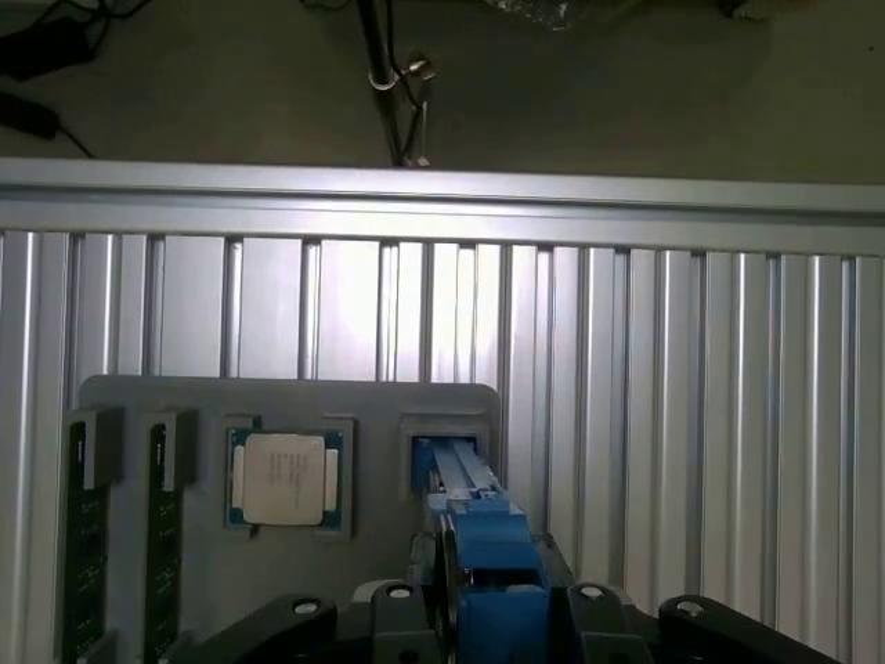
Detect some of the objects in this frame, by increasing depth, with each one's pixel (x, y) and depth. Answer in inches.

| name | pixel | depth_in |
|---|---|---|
| green RAM module | [83, 610] | 9.5 |
| green RAM module | [163, 545] | 9.6 |
| gray plastic tray | [228, 573] | 10.2 |
| black power adapter | [43, 47] | 42.5 |

